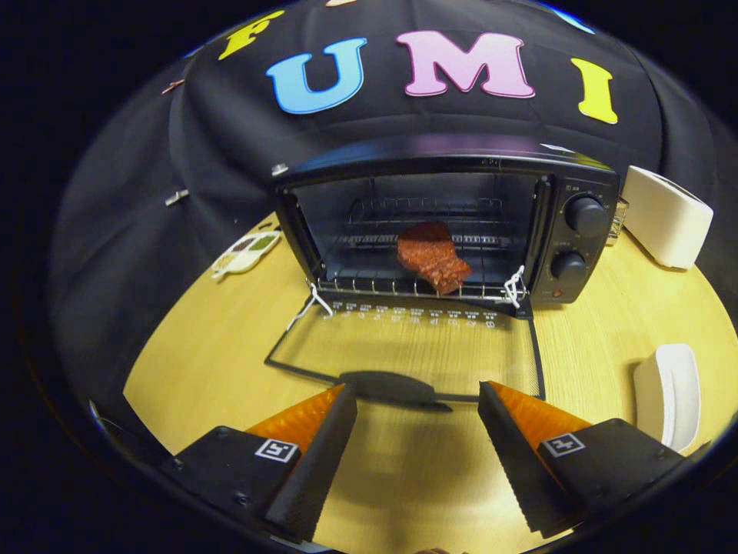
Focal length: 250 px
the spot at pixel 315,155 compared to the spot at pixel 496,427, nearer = The spot at pixel 496,427.
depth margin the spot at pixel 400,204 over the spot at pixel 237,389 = 6 inches.
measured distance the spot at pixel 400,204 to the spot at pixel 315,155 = 17 inches.
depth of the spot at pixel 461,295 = 9 inches.
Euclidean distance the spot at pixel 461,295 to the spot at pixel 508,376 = 4 inches.
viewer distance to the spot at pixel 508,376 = 7 inches.
